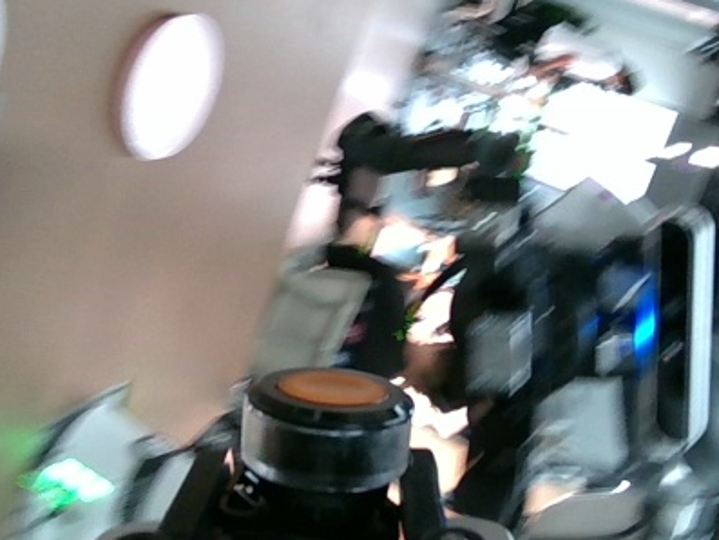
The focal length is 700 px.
(1) How far does the orange switch at (323, 397) lie from the point of view of this shot?
A) 5.7 inches
B) 12.0 inches
C) 25.2 inches
Solution: A
(2) Is the spot at (200, 46) nearer the camera than the spot at (278, 100) is?
A) No
B) Yes
Solution: B
(3) What's the distance from my viewpoint to the spot at (125, 116)?
A) 15.8 inches
B) 32.3 inches
Solution: B
(4) What depth would a depth sensor at the camera report for the spot at (47, 301)?
A) 32.7 inches
B) 9.6 inches
C) 17.7 inches
D) 5.2 inches
Solution: A
(5) What's the range from the camera to the spot at (113, 100)?
A) 12.2 inches
B) 7.6 inches
C) 19.5 inches
D) 31.1 inches
Solution: D
